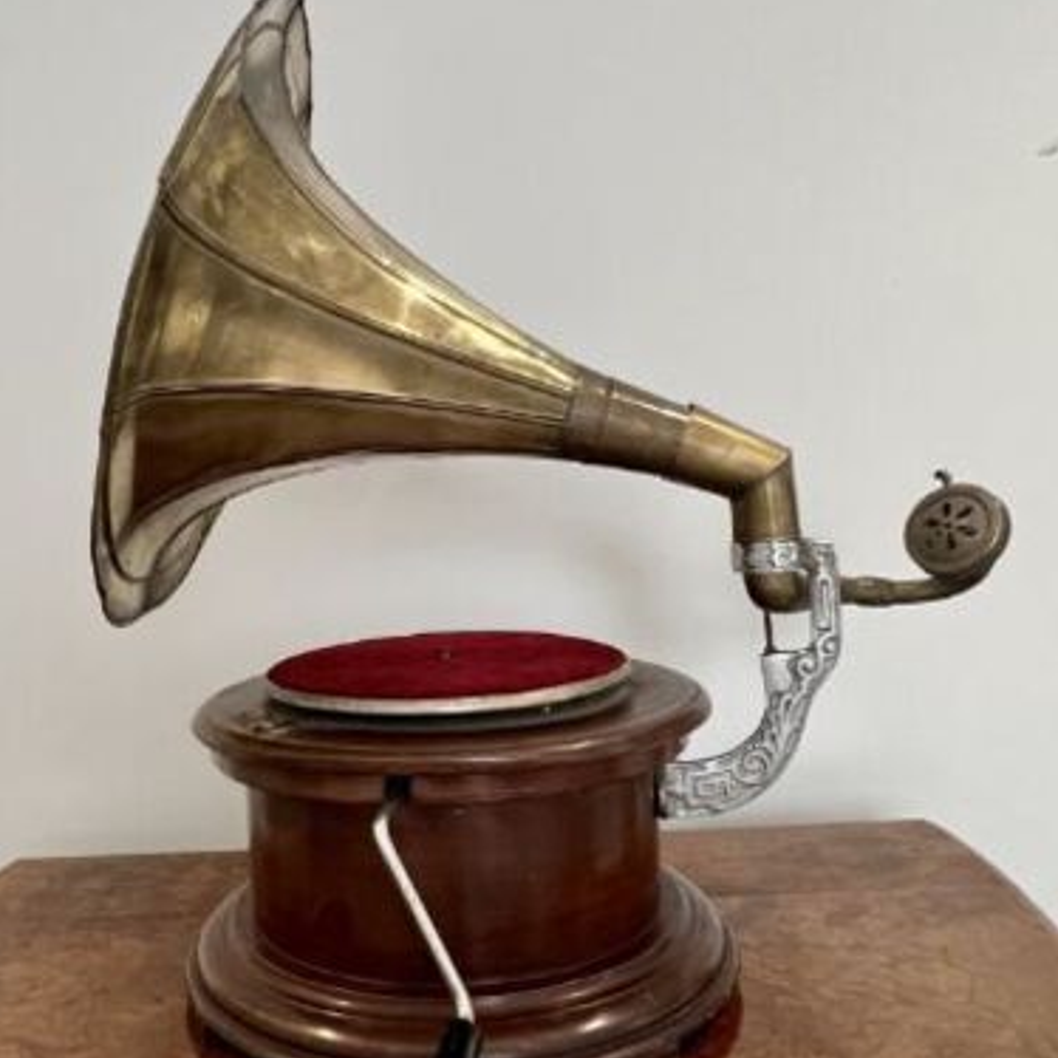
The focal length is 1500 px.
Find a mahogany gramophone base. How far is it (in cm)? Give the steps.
Location: (507, 1016)
Edges: (196, 1011), (734, 988)
Size in pixels = sqrt((734 - 196)^2 + (1011 - 988)^2) = 538 px
Real size: about 35.4 cm
Distance = focal length * real size / size in pixels = 1500 * 35.4 / 538 = 98.7 cm
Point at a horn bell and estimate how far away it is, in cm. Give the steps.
Location: (329, 343)
Edges: (131, 281), (787, 490)
Size in pixels = sqrt((787 - 131)^2 + (490 - 281)^2) = 688 px
Real size: about 48.7 cm
Distance = focal length * real size / size in pixels = 1500 * 48.7 / 688 = 106.2 cm
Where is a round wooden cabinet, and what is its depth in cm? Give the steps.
Location: (479, 875)
Edges: (207, 920), (694, 886)
Size in pixels = sqrt((694 - 207)^2 + (920 - 886)^2) = 488 px
Real size: about 31.9 cm
Distance = focal length * real size / size in pixels = 1500 * 31.9 / 488 = 98.1 cm
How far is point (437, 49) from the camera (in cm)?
146.8
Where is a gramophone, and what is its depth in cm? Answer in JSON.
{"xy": [442, 734], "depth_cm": 97.8}
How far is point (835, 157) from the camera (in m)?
1.48
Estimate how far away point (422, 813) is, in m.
0.96
